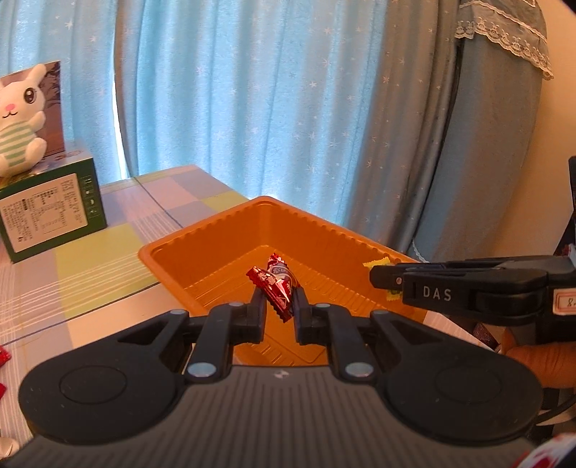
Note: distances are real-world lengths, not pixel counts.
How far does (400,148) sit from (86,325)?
1147 mm

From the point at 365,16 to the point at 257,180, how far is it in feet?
2.21

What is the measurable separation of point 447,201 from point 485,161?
240 millimetres

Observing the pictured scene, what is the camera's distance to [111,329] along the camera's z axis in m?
0.24

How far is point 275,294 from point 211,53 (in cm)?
69.3

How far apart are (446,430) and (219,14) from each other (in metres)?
0.82

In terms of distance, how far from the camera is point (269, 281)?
139 millimetres

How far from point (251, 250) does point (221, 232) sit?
6.0cm

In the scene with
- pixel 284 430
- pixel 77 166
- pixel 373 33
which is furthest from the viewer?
pixel 373 33

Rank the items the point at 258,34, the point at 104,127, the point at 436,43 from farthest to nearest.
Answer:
the point at 436,43, the point at 258,34, the point at 104,127

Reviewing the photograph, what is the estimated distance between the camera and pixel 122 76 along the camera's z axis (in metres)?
0.48

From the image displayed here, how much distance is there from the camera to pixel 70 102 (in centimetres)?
45.2

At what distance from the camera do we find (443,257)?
1.03 metres

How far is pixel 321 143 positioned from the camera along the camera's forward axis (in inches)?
34.15

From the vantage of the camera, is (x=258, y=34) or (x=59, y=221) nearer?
(x=59, y=221)

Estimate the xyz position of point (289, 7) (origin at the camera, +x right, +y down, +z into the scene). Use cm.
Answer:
(2.5, -64.2, 59.2)

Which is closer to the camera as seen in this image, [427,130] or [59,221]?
[59,221]

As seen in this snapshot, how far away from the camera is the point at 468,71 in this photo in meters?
0.71

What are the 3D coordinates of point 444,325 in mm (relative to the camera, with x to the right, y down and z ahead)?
(205, 123, 277)

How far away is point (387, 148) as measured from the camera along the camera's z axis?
1038mm

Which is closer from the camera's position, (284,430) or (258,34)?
(284,430)

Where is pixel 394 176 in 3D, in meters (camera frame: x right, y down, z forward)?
(0.487, -0.221, 1.072)

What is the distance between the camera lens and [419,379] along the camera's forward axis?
51mm
